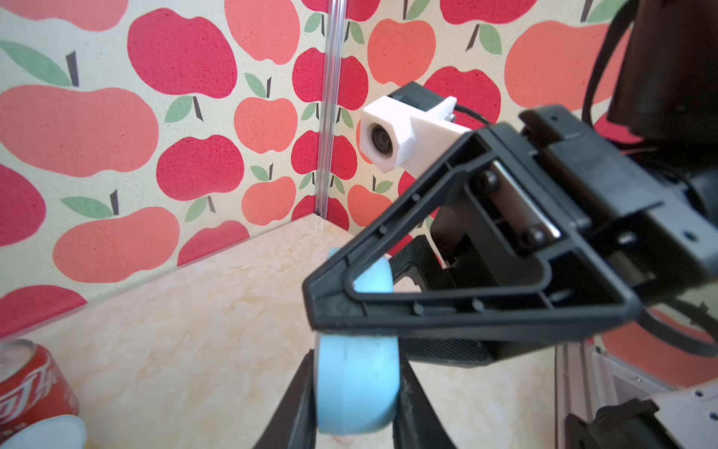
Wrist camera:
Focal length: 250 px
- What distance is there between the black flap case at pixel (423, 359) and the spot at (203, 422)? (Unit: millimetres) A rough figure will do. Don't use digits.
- Not visible.
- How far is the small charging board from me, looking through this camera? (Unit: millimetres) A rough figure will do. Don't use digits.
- Small charging board not found.
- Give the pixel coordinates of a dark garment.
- Not in view.
